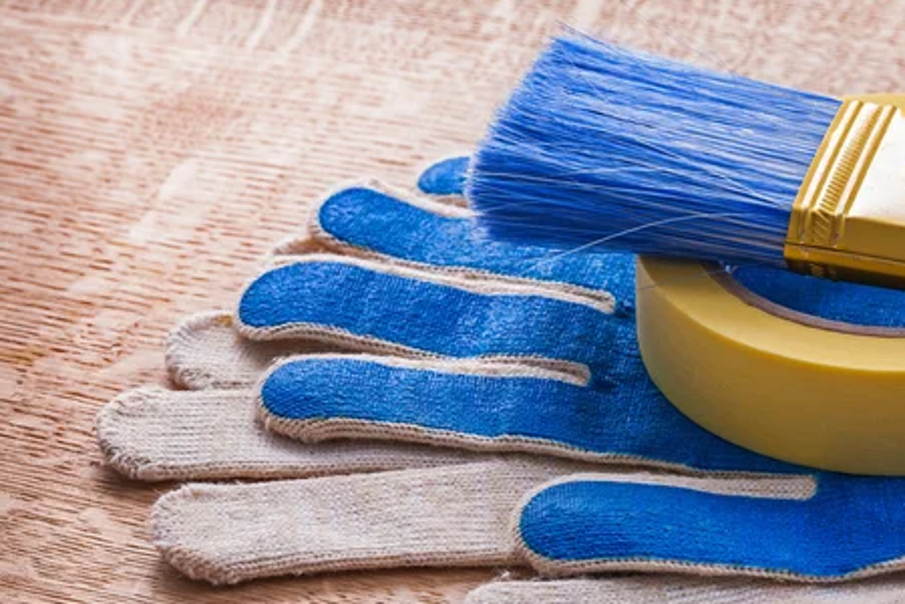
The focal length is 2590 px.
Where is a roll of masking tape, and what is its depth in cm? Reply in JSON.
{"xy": [891, 365], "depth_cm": 52.9}
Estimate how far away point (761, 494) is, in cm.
55.0
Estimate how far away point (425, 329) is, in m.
0.591
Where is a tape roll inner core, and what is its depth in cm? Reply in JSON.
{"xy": [855, 305], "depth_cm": 57.9}
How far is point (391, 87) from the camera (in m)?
0.691
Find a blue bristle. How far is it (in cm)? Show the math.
Location: (644, 156)
Endpoints: (475, 156), (809, 160)
Size in pixels = √((809 − 475)² + (160 − 156)²) = 334 px
Physical size ≈ 7.3 cm
Distance from the camera = focal length × physical size / size in pixels = 2590 × 7.3 / 334 = 56.6 cm
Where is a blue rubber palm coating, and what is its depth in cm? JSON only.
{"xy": [626, 405], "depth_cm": 57.1}
